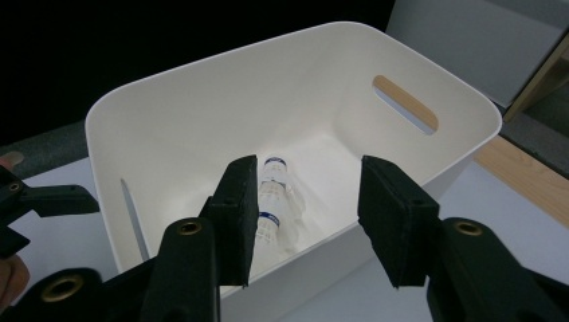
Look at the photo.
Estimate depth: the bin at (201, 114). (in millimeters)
274 mm
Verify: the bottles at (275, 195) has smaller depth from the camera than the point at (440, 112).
no
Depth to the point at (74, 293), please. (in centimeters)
5.4 cm
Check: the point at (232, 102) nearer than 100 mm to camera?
no
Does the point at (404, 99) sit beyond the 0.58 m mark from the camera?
no
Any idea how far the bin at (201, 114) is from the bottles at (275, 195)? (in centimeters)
10.6 cm
